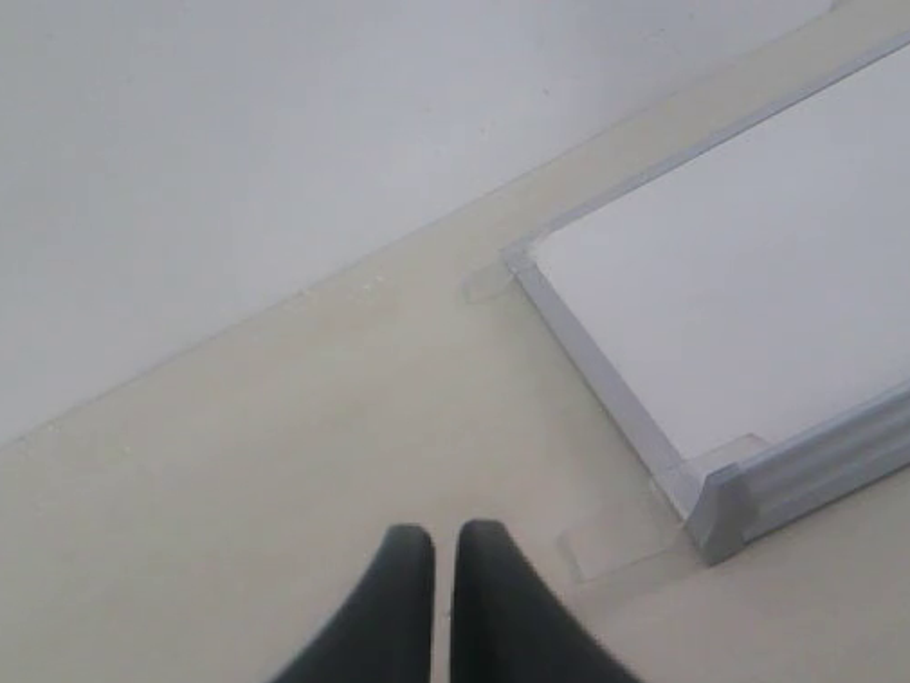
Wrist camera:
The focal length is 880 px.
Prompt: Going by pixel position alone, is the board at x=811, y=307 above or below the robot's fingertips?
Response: above

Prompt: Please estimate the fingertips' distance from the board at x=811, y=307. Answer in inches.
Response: 12.7

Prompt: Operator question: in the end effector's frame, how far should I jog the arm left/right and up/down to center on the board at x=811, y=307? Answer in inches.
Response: right 6.2 / down 1.2

